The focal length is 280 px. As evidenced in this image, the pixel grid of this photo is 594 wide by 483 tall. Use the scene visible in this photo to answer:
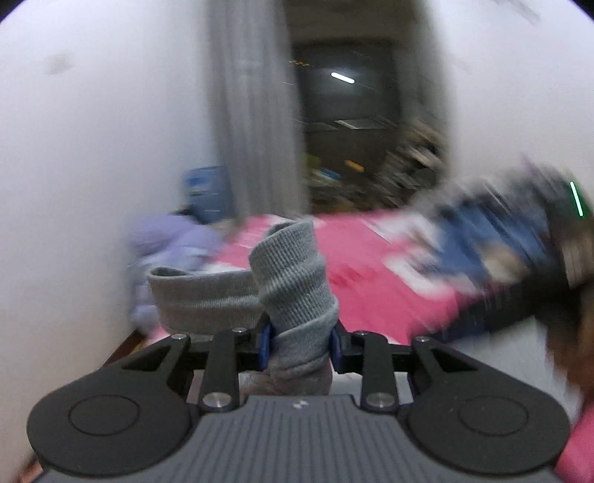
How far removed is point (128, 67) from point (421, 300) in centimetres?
161.3

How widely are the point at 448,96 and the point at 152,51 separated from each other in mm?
1993

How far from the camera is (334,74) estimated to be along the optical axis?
2776 mm

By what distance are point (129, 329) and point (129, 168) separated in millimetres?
801

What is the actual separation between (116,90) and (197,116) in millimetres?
797

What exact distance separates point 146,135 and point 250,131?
2.370ft

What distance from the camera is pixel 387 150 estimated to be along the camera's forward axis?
3087mm

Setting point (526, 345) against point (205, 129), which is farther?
point (205, 129)

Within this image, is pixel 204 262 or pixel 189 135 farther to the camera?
pixel 189 135

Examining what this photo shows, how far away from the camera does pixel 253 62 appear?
1.721 m

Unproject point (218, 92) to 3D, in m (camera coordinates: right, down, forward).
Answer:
(-0.612, -1.219, 1.768)

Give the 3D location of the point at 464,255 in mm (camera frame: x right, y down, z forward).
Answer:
(385, 2, 564)

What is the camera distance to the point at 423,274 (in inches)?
22.65

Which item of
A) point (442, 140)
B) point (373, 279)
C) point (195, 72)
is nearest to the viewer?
point (373, 279)

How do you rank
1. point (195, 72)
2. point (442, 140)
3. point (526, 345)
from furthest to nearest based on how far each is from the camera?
point (442, 140) → point (195, 72) → point (526, 345)

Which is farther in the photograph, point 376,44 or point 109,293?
point 376,44

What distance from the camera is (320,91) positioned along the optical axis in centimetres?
288.7

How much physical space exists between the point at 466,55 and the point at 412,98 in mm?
1429

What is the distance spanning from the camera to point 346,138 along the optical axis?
122.66 inches

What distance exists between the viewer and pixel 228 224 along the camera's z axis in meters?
1.824

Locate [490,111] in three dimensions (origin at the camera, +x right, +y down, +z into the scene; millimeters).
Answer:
(1307, -973, 1367)

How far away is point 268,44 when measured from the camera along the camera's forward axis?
192.3 centimetres

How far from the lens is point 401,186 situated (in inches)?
87.95
